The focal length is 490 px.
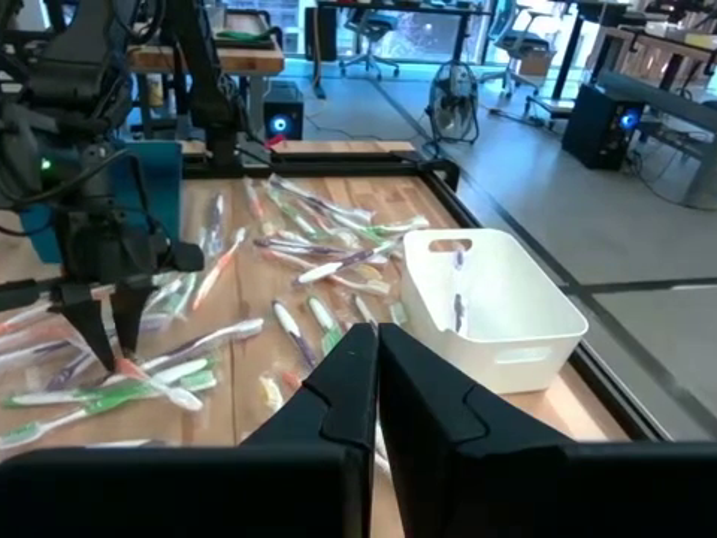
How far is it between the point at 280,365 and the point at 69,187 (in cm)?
24.6

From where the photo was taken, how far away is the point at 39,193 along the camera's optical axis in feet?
1.13

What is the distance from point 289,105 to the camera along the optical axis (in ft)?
7.72

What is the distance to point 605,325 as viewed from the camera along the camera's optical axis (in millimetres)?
1954

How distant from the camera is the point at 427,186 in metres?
0.89

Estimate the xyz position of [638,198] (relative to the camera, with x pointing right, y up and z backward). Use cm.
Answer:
(170.8, 43.4, -302.4)

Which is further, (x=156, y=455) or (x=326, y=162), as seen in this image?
(x=326, y=162)

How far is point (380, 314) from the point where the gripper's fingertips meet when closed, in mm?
454

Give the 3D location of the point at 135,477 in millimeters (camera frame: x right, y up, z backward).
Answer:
(-16, -15, -35)

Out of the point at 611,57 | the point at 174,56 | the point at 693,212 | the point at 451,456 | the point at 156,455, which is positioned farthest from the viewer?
the point at 611,57

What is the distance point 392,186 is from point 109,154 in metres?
0.54

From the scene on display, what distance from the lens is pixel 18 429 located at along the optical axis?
0.39 m

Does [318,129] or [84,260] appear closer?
[84,260]

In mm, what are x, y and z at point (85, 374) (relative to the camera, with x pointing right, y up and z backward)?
(-254, -98, -441)

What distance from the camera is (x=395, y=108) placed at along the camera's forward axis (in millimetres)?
3980

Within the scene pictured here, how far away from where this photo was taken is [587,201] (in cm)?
291.7

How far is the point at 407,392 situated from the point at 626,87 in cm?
377.5

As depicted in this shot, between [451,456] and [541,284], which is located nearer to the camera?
[451,456]

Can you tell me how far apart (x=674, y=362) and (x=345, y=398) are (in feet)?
6.92

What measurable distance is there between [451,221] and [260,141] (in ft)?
1.22

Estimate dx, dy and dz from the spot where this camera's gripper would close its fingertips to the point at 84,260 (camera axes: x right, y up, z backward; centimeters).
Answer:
(-23.4, 2.4, -28.5)

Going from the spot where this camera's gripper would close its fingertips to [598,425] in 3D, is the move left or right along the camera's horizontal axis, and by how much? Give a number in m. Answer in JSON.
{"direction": "right", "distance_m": 0.219}

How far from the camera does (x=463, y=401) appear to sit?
7.0 cm

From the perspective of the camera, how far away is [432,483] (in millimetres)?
69

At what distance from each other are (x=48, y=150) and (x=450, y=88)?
11.176ft

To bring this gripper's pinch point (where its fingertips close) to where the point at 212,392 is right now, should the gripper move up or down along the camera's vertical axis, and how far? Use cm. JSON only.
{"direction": "down", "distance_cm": 9.7}

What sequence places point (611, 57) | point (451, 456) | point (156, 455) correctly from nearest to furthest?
1. point (156, 455)
2. point (451, 456)
3. point (611, 57)
